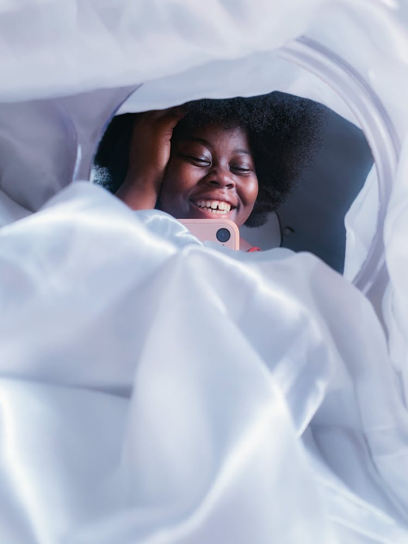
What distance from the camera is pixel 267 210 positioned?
2.93 feet

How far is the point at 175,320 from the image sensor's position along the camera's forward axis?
35 centimetres

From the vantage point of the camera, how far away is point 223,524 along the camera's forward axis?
0.27 metres

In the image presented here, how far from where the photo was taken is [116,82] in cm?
53

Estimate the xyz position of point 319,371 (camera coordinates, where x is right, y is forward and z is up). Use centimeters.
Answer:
(8, 40, -6)

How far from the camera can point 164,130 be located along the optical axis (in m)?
0.83

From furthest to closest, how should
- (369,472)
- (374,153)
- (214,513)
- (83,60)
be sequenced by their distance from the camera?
(374,153)
(83,60)
(369,472)
(214,513)

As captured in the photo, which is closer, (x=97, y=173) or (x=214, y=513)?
(x=214, y=513)

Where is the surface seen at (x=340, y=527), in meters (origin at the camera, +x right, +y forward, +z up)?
(0.07, 0.33, -0.14)

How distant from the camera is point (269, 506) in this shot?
0.91 feet

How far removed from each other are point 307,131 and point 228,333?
2.01ft

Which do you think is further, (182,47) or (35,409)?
(182,47)

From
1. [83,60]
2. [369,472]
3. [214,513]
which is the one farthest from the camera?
[83,60]

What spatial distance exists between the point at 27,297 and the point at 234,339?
128 millimetres

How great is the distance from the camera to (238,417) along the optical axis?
299 mm

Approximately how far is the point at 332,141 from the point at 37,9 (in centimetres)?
51

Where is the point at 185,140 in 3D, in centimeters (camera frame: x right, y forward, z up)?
(-2, 83, 18)

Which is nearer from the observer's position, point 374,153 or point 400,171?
point 400,171

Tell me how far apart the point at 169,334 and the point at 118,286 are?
0.06m

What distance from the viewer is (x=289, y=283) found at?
43cm

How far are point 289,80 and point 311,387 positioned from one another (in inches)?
19.2

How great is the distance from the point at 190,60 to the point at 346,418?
0.30 m

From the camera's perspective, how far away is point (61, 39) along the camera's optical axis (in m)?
0.47
